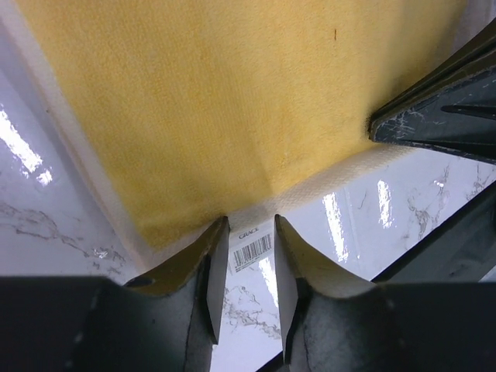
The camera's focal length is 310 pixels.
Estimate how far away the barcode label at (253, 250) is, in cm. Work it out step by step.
Actual size ≈ 2.4 cm
Endpoints: (234, 262), (269, 242)
Size in the image = sqrt((269 - 234)^2 + (262 - 242)^2) = 40 px
Depth = focal length * actual size / size in the image = 310 * 2.4 / 40 = 18.6 cm
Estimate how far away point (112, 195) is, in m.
0.125
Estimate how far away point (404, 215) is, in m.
0.235
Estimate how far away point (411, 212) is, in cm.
23.8
